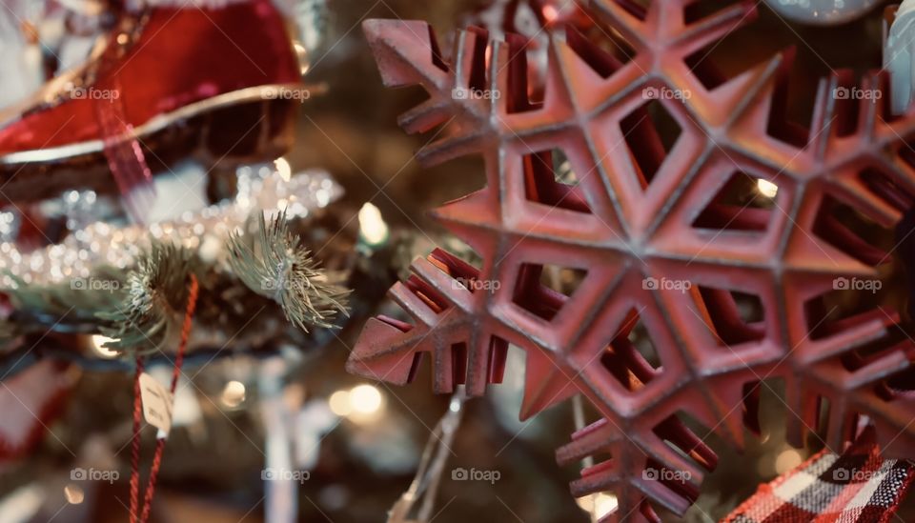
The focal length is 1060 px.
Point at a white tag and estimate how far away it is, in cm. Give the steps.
Location: (156, 404)
Edge pixels: (145, 372), (165, 436)
Size in pixels = √((165 − 145)² + (436 − 372)²) = 67 px
True size ≈ 2.5 cm
Depth = focal length × true size ÷ size in pixels = 1060 × 2.5 ÷ 67 = 39.6 cm
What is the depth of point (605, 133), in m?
0.303
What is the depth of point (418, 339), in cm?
32.7
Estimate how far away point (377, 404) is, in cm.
50.6
